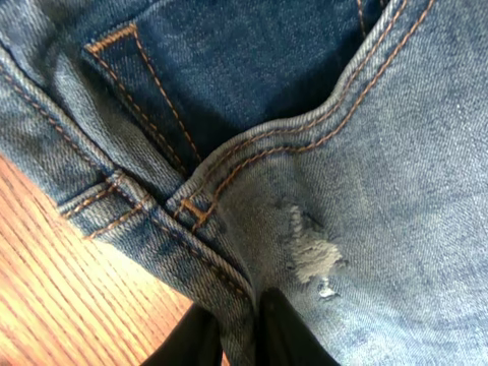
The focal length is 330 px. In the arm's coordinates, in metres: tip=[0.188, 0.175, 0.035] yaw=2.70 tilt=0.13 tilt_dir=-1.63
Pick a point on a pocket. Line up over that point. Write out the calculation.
Pocket: pixel (215, 71)
Going straight down, the gripper lands at: (247, 242)
Offset right in the picture ≈ -0.013 m
Offset up in the picture ≈ 0.062 m
Picture right, in the arm's axes = (cos(yaw), sin(yaw)) = (cos(2.70), sin(2.70)) = (-0.904, 0.427)
Picture up, in the arm's axes = (-sin(yaw), cos(yaw)) = (-0.427, -0.904)
Move = offset right · picture right + offset up · picture up = -0.013 · (-0.904, 0.427) + 0.062 · (-0.427, -0.904) = (-0.015, -0.062) m
Goal = tip + move = (0.188, 0.175) + (-0.015, -0.062) = (0.173, 0.113) m
Length of the move = √((-0.015)² + (-0.062)²) = 0.064 m
Lined up before the move (within 0.02 m)? 0.064 ≥ 0.02, so no
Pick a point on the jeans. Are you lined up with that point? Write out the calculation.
Jeans: pixel (427, 173)
Going straight down, the gripper lands at: (247, 242)
Offset right in the picture ≈ 0.067 m
Offset up in the picture ≈ 0.027 m
Picture right, in the arm's axes = (cos(yaw), sin(yaw)) = (cos(2.70), sin(2.70)) = (-0.904, 0.427)
Picture up, in the arm's axes = (-sin(yaw), cos(yaw)) = (-0.427, -0.904)
Move = offset right · picture right + offset up · picture up = 0.067 · (-0.904, 0.427) + 0.027 · (-0.427, -0.904) = (-0.072, 0.004) m
Goal = tip + move = (0.188, 0.175) + (-0.072, 0.004) = (0.116, 0.179) m
Length of the move = √((-0.072)² + 0.004²) = 0.072 m
Lined up (within 0.02 m)? 0.072 ≥ 0.02, so no
